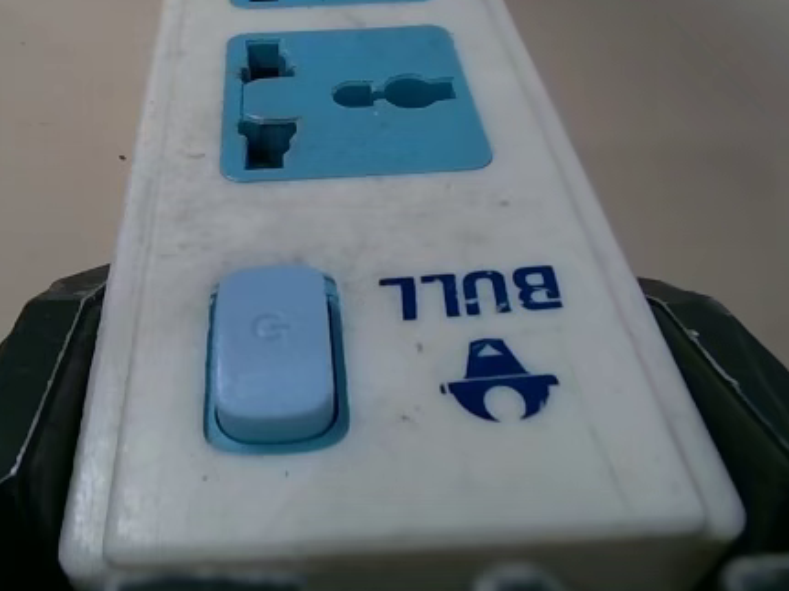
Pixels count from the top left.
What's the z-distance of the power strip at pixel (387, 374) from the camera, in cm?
7 cm
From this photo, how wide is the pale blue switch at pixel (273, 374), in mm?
10 mm
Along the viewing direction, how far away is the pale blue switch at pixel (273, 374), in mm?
63 mm
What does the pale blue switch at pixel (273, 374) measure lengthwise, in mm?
16 mm
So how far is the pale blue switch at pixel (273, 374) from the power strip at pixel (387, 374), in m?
0.01 m
